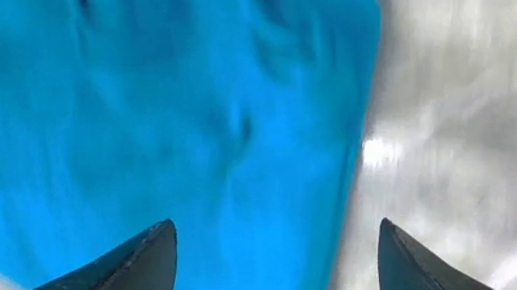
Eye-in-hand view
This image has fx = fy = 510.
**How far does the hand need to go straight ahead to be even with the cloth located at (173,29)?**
95 millimeters

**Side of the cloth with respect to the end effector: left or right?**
left

